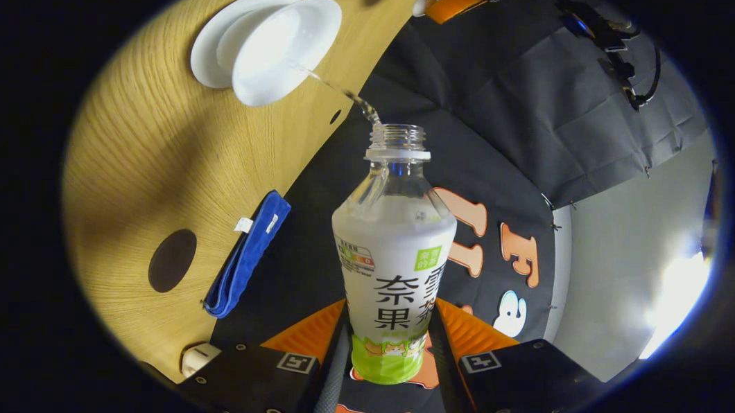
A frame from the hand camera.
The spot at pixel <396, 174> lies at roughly 4 inches from the camera.
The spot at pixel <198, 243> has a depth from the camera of 8 inches.
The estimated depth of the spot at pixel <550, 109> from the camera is 28 inches.
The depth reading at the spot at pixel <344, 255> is 4 inches.
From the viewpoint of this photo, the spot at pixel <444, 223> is 3 inches away.
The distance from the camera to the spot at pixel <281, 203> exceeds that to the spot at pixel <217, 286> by 5 inches.
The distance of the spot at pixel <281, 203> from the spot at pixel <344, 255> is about 15 inches.
